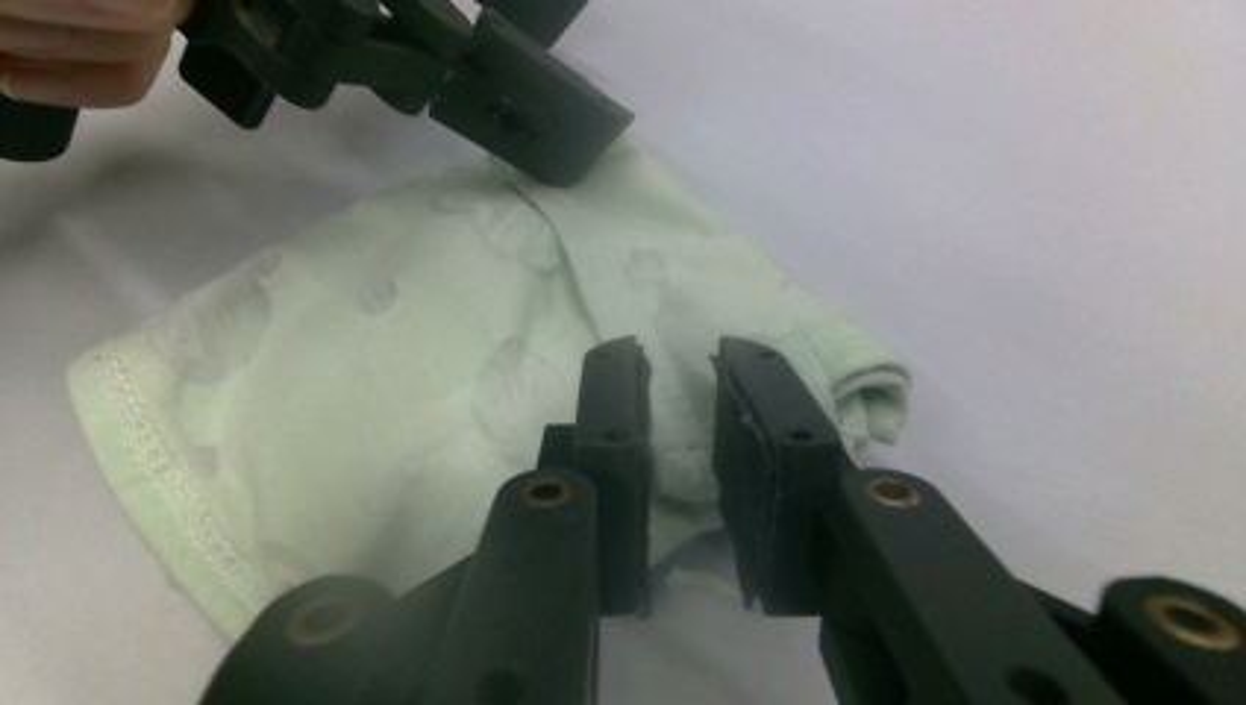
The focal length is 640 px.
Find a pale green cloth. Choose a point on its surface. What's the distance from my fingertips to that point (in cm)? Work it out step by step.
Where the fingertips would meet: at (672, 388), depth ≈ 11.2 cm
Pale green cloth: at (318, 412), depth ≈ 9.8 cm
Forward = object depth - fingertip depth = 9.8 - 11.2 = -1.4 cm
Right of the fingertips ≈ -5.6 cm
Down from the fingertips ≈ 0.3 cm
Distance = sqrt(forward^2 + right^2 + down^2) = sqrt((-1.4)^2 + (-5.6)^2 + 0.3^2) = 5.8 cm
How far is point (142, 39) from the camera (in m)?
0.13
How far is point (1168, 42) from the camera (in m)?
0.20
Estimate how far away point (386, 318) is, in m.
0.11
